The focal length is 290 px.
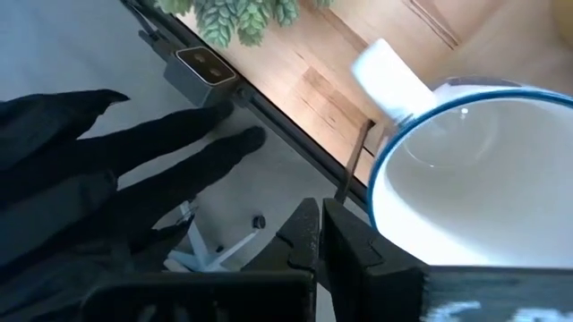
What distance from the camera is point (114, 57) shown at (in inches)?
50.61

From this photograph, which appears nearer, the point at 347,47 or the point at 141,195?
the point at 347,47

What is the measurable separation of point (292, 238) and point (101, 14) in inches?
61.24

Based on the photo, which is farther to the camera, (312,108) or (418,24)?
(312,108)

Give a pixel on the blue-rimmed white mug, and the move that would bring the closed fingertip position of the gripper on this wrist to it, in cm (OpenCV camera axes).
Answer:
(474,179), offset (11.6, -0.6, 9.0)

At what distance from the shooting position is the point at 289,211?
126.9 centimetres

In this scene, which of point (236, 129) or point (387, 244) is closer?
point (387, 244)

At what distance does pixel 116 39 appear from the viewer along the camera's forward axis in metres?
1.248

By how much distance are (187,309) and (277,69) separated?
9.92 inches

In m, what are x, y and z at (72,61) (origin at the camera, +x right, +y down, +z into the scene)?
(-1.041, -0.477, 1.366)

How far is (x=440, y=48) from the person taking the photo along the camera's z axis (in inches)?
8.67

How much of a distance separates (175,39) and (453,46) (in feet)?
0.771

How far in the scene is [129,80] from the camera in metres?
1.306

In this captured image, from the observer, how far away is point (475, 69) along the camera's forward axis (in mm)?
180

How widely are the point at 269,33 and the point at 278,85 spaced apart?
0.149 feet

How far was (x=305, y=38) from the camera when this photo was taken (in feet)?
0.814

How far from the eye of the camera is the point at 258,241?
139.1 centimetres

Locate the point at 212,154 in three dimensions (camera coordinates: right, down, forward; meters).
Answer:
(-0.282, -0.026, 1.036)
